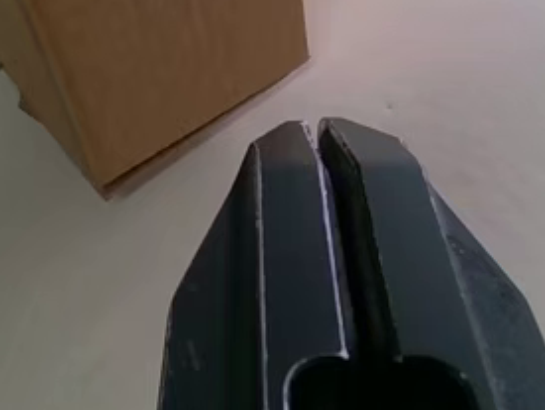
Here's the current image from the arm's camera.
Give me the depth of the point at (169, 367). Tell me briefly.
Somewhere near 7 centimeters.

At what distance from the camera does the point at (373, 201) appear? Tell me briefly.
Approximately 7 centimeters.

quick check: the point at (266, 278) or the point at (135, 165) closer to cam? Tell me briefly.
The point at (266, 278), it seems.

How far away does the point at (387, 105) sit from the point where this was shot? Tell me briefly.
The point at (387, 105) sits about 20 centimeters away.

